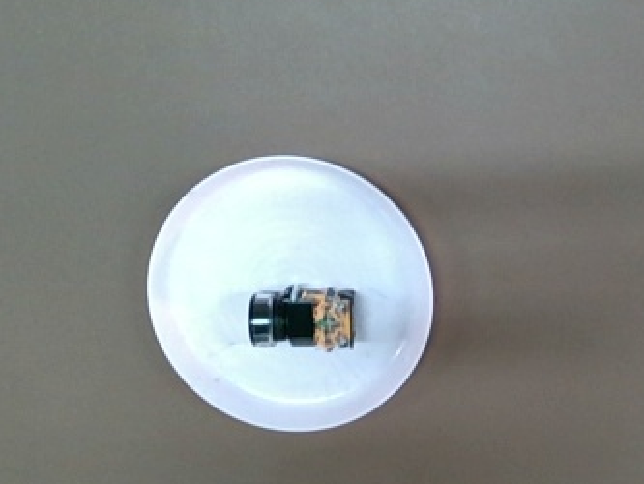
Query: Give me the range from the camera to the pale pink plate at (217, 349). [millimeters] Leave out the unit.
Result: 521
Query: Tell me the distance from the viewpoint to pixel (176, 479). [millimeters] Leave out the unit.
Result: 551
Query: How far does pixel (339, 260) lie from the point of view of this shot (millimeters)? Leave out the unit.
Result: 495
Query: What's the depth to pixel (633, 467) (millimeters)? Leave out the unit.
Result: 494
Query: Please report the distance between the lens and pixel (142, 128). [millimeters] Leave out the unit.
Result: 499
Query: So how far away from us is pixel (635, 275) in this picture (millimeters)? Leave out the unit.
Result: 468
